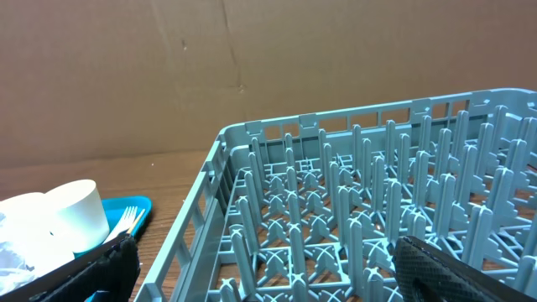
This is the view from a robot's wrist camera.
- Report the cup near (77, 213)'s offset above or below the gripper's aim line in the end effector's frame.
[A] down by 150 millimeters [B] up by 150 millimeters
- A
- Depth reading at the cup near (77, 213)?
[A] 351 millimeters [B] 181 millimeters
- A
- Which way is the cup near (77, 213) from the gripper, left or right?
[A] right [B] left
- B
